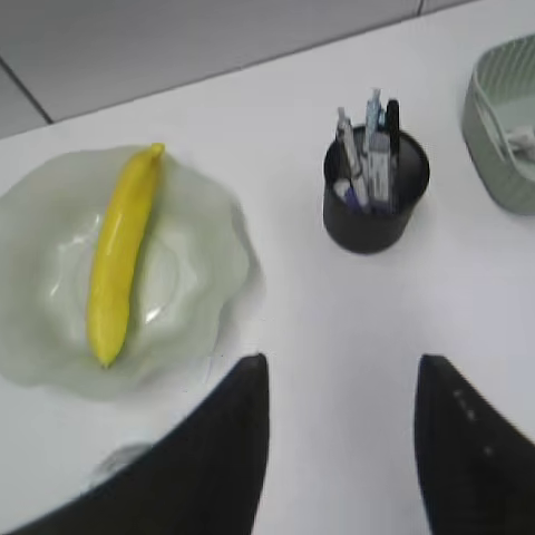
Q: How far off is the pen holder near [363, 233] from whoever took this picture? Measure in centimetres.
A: approx. 44.3 centimetres
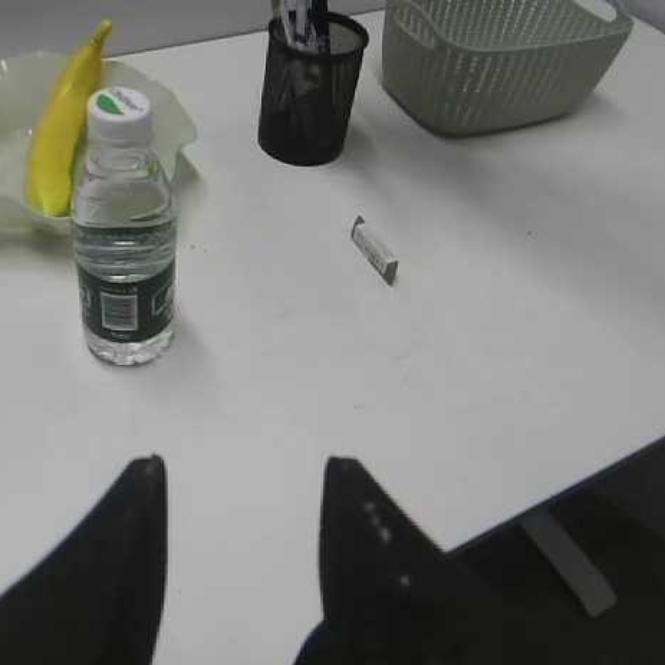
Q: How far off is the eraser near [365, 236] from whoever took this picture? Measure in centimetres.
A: approx. 53.6 centimetres
